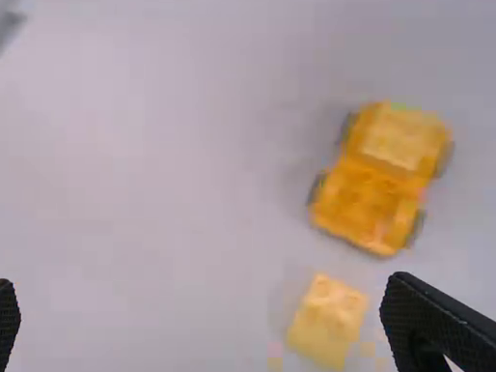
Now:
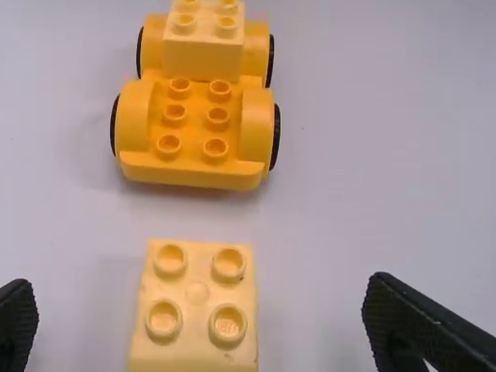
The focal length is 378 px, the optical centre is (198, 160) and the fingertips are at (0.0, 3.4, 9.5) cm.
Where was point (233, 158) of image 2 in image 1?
[377, 240]
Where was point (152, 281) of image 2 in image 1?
[311, 295]
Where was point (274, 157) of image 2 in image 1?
[410, 241]
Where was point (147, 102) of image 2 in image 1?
[337, 189]
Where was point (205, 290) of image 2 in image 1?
[334, 309]
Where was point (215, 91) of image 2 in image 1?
[386, 187]
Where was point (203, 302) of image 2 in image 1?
[332, 314]
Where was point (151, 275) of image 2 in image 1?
[311, 292]
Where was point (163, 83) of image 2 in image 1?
[353, 174]
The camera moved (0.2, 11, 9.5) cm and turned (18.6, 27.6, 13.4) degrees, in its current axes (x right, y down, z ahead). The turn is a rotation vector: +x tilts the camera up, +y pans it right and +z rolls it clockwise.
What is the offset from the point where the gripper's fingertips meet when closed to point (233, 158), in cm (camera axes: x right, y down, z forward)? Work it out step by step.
Same point in image 1: (377, 240)
Lens distortion: small
Without the rotation = (377, 240) rotated by (-18.6, -27.6, -13.4) degrees = (219, 341)
Parallax in y = 341 - 158 = 183 px
Pixels from centre = 341 - 160 = 181 px
Depth = (focal length * move down - pixels from centre * move ahead) / parallax = (378 * 11 - 181 * 9.5) / 183 = (4158 - 1719.5) / 183 = 2438.5 / 183 = 13.3 cm
Right of the camera = (x - centre x) * depth / focal length = (233 - 198) * 13.3 / 378 = 1.2 cm
Down from the camera = (y - centre y) * depth / focal length = (158 - 160) * 13.3 / 378 = -0.1 cm
Offset = (right, down, depth) - fingertips = (1.2, -0.1, 13.3) - (0.0, 3.4, 9.5) = (1.2, -3.5, 3.8) cm
If I closed now, would that point be between the fingertips? no
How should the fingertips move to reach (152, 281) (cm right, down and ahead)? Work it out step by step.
Same point in image 1: (311, 295)
Lens distortion: small
Without the rotation = (311, 295) rotated by (-18.6, -27.6, -13.4) degrees = (176, 433)
Parallax in y = 433 - 281 = 152 px
Pixels from centre = 433 - 160 = 273 px
Depth = (focal length * move down - pixels from centre * move ahead) / parallax = (378 * 11 - 273 * 9.5) / 152 = (4158 - 2593.5) / 152 = 1564.5 / 152 = 10.3 cm
Right of the camera = (x - centre x) * depth / focal length = (152 - 198) * 10.3 / 378 = -1.3 cm
Down from the camera = (y - centre y) * depth / focal length = (281 - 160) * 10.3 / 378 = 3.3 cm
Offset = (right, down, depth) - fingertips = (-1.3, 3.3, 10.3) - (0.0, 3.4, 9.5) = (-1.3, -0.1, 0.8) cm
If I closed now, would that point be between the fingertips? maybe
